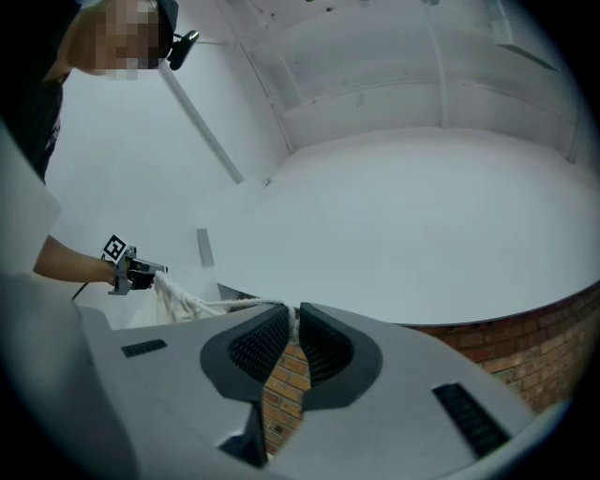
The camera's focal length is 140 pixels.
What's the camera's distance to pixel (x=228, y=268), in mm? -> Somewhere near 765 millimeters.
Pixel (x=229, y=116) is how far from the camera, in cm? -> Close to 86.0 centimeters.
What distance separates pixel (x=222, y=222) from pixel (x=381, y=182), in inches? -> Looks like 38.4 inches.
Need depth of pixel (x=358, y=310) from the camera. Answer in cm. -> Close to 39.9 centimeters.
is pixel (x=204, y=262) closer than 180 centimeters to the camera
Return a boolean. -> true
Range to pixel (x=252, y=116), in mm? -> It's about 1055 millimeters away.
